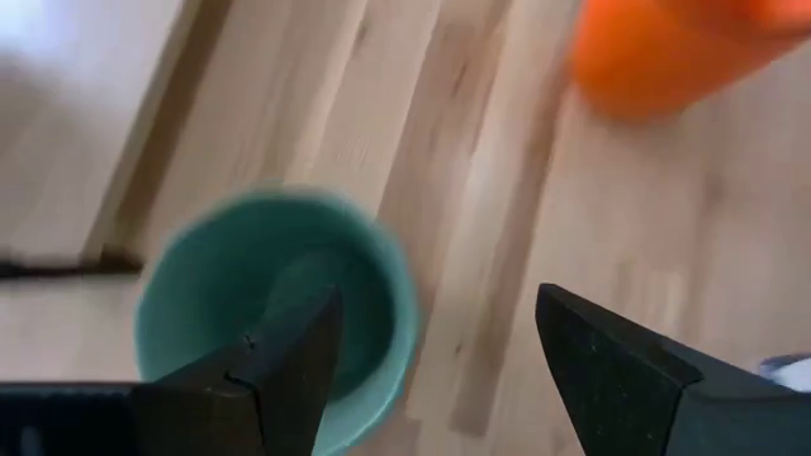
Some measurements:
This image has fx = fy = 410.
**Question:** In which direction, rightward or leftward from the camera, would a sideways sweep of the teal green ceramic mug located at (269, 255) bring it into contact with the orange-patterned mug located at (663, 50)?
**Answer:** rightward

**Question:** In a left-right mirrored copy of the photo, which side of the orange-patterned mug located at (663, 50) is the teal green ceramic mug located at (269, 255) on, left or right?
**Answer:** right

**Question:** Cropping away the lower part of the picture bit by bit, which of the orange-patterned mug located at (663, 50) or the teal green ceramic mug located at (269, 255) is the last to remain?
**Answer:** the orange-patterned mug

